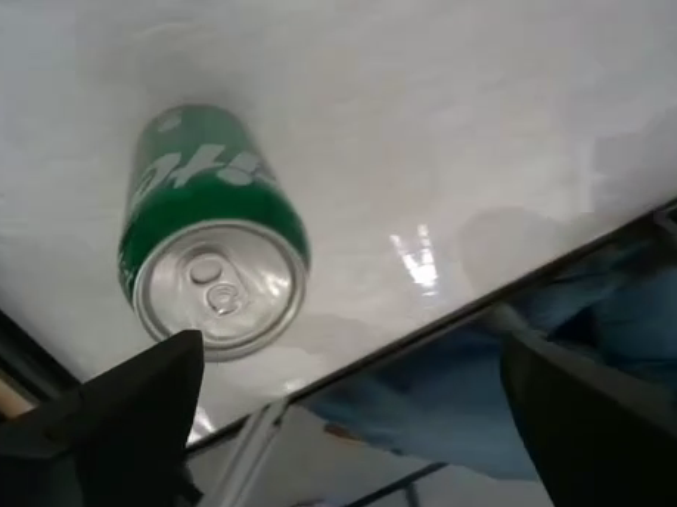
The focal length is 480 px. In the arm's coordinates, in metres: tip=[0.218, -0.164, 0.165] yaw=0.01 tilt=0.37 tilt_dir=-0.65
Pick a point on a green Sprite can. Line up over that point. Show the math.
Green Sprite can: pixel (214, 255)
Where the gripper would land: (271, 237)
Gap right in the picture ≈ -0.019 m
Gap up in the picture ≈ -0.004 m
Picture right, in the arm's axes = (cos(yaw), sin(yaw)) = (cos(0.01), sin(0.01)) = (1.000, 0.010)
Picture up, in the arm's axes = (-sin(yaw), cos(yaw)) = (-0.010, 1.000)
Move = gap right * picture right + gap up * picture up = -0.019 * (1.000, 0.010) + (-0.004) * (-0.010, 1.000) = (-0.019, -0.004) m
Goal = tip + move = (0.218, -0.164) + (-0.019, -0.004) = (0.199, -0.168) m
Length of the move = sqrt((-0.019)^2 + (-0.004)^2) = 0.019 m
Lined up to begin with (within 0.02 m)? 0.019 < 0.02, so yes
